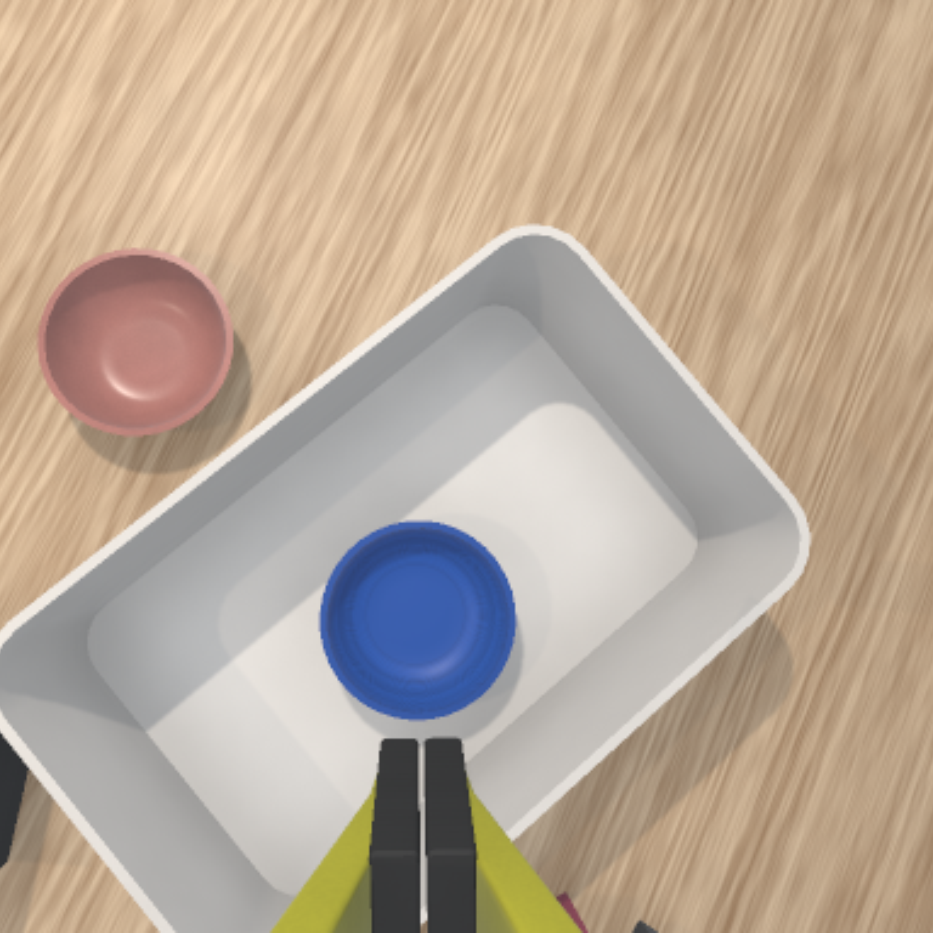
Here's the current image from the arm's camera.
Does the bowl located at (134,341) appear on the left or right relative to the tool tip?

left

State whether the spot at (353,249) appears left or right of the gripper.

left

Lining up with the bin located at (467,436) — what's the left/right and up/down move for the gripper?

0.023 m to the right, 0.053 m up

Give me the fingertip distance to the bowl located at (416,620).

0.192 m

Would a move to the left bring the gripper in line with the spot at (302,606)? (Y/N)

Y

Suppose you drive the end effector forward by 0.11 m. Would you still come up short of the bowl located at (134,341)? (Y/N)

Y

Along the approach direction, how far must the gripper still advance to reach the bin located at (467,436)?

0.211 m

Estimate depth: the spot at (302,606).

0.333 m

